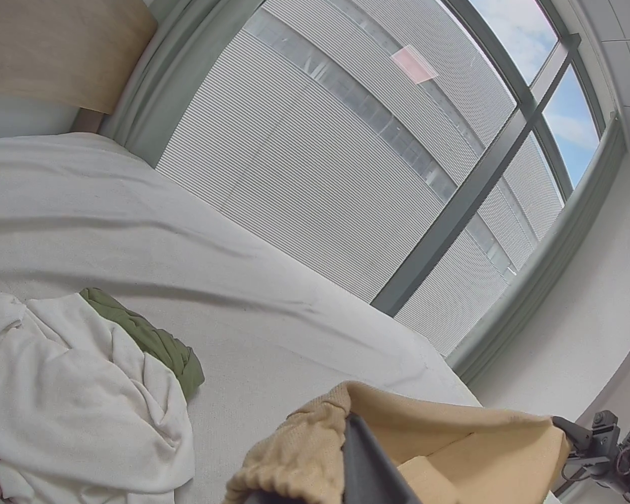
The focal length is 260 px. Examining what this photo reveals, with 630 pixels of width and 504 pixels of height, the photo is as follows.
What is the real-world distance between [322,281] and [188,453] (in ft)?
3.034

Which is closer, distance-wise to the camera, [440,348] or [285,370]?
[285,370]

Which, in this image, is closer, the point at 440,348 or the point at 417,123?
the point at 417,123

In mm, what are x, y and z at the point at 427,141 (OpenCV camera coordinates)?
(574, -581, 1238)

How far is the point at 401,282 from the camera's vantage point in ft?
4.581

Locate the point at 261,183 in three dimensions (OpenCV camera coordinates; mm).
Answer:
(-231, -298, 1115)

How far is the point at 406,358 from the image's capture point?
0.863 meters

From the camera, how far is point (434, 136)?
1237mm

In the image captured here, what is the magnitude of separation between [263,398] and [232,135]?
1.023 meters

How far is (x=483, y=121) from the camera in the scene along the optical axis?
1.270m

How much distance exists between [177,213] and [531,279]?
80.41 inches

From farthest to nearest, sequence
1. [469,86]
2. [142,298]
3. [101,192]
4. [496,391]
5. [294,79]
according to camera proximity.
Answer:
[496,391], [469,86], [294,79], [101,192], [142,298]

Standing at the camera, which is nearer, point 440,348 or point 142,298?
point 142,298

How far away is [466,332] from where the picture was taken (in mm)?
1595

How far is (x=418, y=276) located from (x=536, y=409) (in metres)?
1.305

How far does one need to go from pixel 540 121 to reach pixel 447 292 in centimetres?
132.2

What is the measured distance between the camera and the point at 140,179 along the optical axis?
699mm

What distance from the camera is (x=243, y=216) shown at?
1.131 metres

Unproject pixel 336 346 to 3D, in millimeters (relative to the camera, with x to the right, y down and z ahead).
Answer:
(50, 226, 600)

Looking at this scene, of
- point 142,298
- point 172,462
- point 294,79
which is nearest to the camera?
point 172,462

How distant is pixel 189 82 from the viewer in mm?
820

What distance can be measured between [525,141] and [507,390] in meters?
1.701

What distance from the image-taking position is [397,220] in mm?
1342
